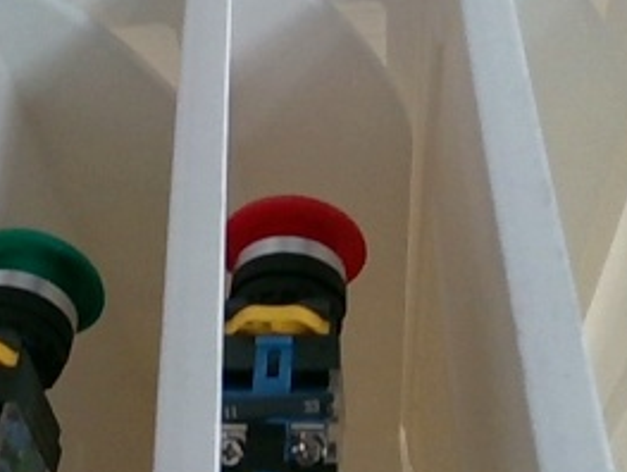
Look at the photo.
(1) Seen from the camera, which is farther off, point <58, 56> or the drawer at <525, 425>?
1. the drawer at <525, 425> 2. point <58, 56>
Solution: 2. point <58, 56>
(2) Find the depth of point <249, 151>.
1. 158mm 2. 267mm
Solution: 2. 267mm
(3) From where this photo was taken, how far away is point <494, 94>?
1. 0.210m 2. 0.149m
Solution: 1. 0.210m
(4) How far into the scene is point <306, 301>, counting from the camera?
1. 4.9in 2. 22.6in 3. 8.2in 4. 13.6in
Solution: 3. 8.2in
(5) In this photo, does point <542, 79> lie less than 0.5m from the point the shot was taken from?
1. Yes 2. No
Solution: 1. Yes
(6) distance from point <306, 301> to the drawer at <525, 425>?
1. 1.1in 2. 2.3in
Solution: 2. 2.3in
